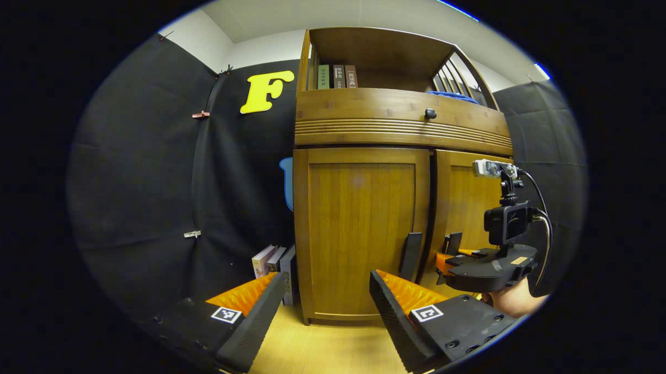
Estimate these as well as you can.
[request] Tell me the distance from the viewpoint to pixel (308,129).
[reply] 34.5 cm
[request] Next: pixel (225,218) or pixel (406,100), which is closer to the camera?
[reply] Pixel (406,100)
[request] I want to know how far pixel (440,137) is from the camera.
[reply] 31.6 cm
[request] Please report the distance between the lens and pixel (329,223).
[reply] 35.6 cm
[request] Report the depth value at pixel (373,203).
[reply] 34.6 cm
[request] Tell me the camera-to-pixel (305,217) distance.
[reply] 35.3 cm
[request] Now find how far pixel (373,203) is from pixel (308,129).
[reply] 21.8 cm
